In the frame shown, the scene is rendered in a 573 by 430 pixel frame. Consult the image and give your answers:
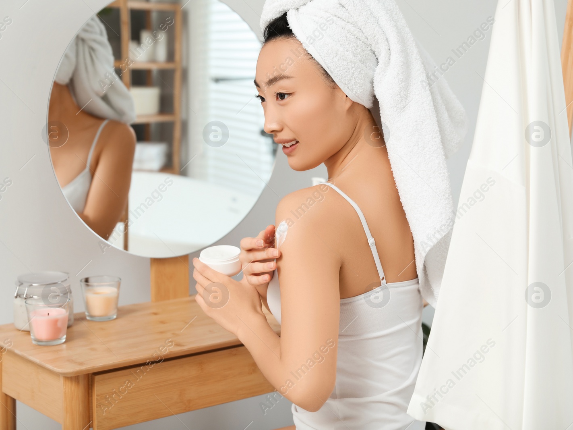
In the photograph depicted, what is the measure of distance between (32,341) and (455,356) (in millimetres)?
911

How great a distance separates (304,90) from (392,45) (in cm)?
16

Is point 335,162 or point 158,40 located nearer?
point 335,162

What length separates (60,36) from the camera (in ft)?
4.60

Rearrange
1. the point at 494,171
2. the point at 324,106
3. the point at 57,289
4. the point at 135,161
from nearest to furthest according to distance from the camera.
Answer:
the point at 494,171 < the point at 324,106 < the point at 57,289 < the point at 135,161

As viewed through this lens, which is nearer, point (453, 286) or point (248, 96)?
point (453, 286)

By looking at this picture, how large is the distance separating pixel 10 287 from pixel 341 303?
98 cm

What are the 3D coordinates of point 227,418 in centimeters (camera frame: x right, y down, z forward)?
(-19, 67, 184)

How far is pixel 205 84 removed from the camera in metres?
1.55

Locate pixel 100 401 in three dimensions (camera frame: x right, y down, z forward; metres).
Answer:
(-0.37, 0.37, 1.11)

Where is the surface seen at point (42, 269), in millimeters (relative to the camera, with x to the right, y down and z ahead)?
(-641, 143, 1469)

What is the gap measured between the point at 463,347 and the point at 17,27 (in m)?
1.26

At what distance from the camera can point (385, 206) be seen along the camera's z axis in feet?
2.92

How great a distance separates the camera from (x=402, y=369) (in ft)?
3.10

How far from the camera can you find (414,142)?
88 centimetres

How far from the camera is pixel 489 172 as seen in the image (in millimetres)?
710

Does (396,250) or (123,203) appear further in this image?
(123,203)

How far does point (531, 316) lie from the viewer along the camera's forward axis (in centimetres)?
70

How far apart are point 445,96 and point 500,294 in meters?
0.42

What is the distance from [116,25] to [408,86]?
0.85 meters

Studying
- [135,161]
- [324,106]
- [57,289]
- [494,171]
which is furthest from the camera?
[135,161]

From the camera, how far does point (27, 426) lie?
151 centimetres

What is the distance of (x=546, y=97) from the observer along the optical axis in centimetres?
71
